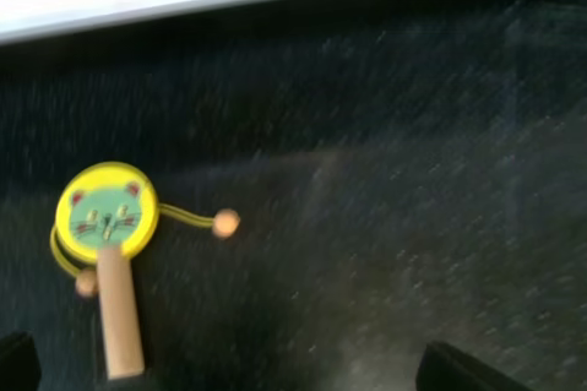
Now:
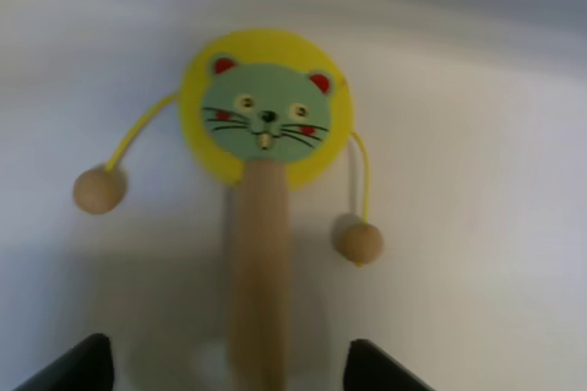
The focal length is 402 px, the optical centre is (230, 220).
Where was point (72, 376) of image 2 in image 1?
on the gripper
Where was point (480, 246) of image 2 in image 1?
out of view
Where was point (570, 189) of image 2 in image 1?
out of view
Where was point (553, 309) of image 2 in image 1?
out of view
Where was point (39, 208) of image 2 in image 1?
out of view
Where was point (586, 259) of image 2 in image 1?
out of view
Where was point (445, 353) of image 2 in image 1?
out of view
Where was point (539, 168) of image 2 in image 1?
out of view
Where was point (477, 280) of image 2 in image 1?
out of view
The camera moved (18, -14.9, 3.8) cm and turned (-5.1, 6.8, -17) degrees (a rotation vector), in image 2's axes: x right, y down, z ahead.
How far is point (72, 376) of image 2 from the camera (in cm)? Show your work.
In image 1: it moves with the camera, so can't triangulate
Depth by eye ≈ 7.3 cm
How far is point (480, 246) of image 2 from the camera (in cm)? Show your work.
In image 1: out of view, so can't triangulate
Depth by eye ≈ 16.1 cm
